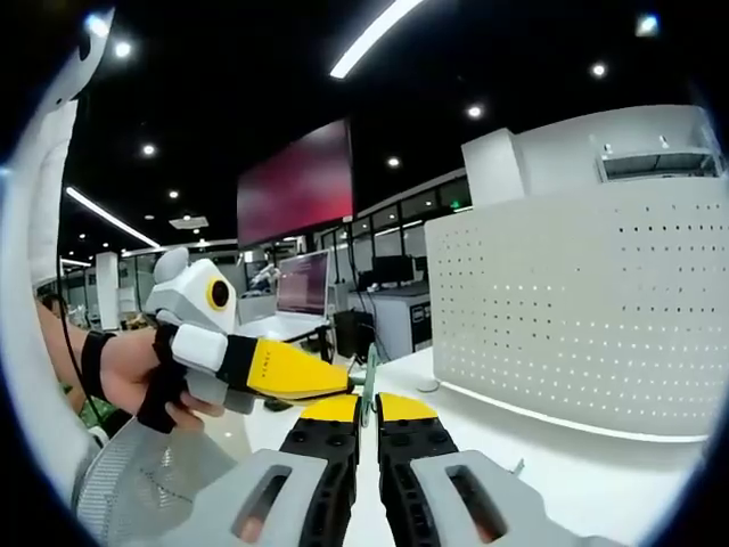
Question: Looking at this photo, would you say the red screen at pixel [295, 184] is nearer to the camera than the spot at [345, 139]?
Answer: No

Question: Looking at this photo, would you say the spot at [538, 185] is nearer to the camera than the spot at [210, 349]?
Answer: No

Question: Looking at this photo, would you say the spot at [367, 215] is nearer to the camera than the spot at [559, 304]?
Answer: No

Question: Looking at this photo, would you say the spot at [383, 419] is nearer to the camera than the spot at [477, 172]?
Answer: Yes

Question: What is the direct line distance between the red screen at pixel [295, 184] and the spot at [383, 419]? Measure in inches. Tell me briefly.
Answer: About 31.0 inches.

